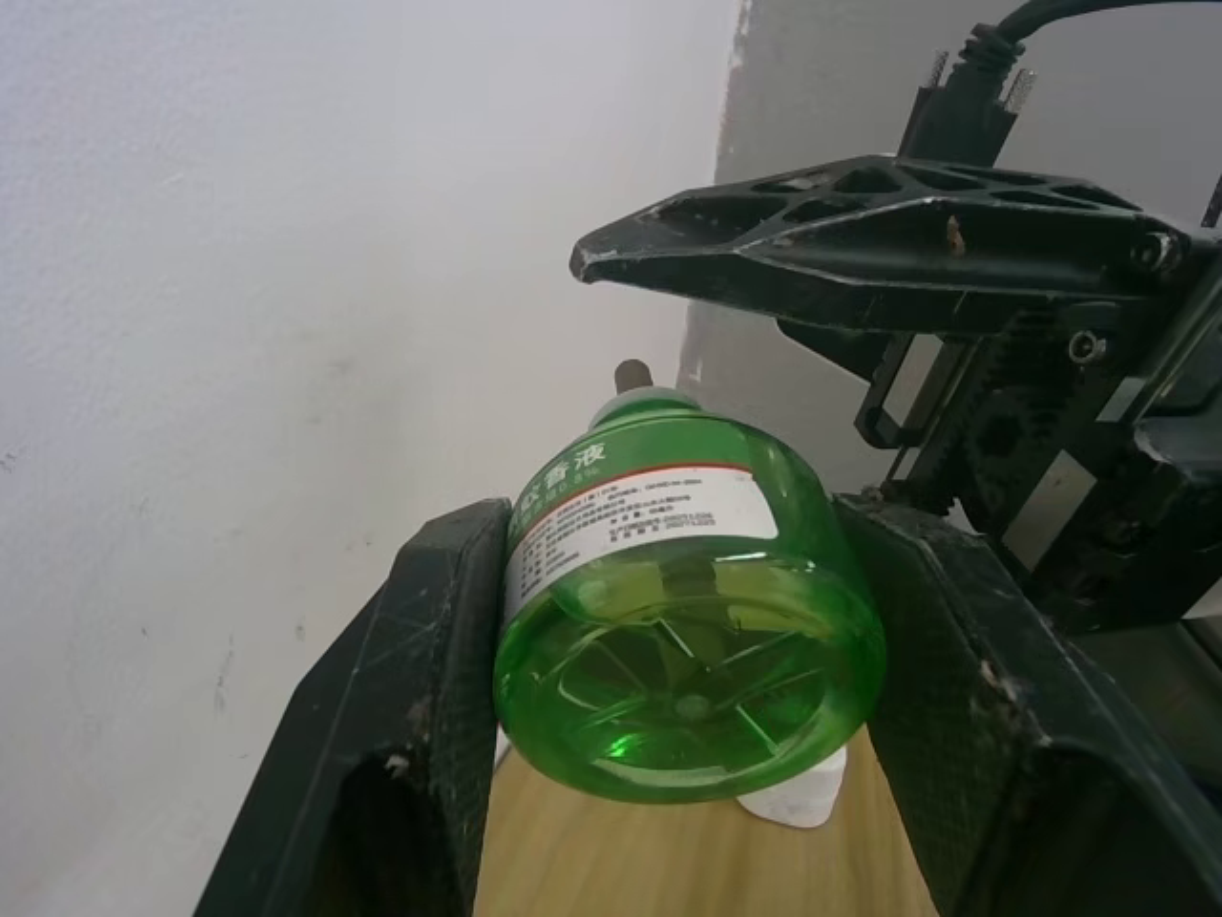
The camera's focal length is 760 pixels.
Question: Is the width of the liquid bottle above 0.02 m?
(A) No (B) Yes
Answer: B

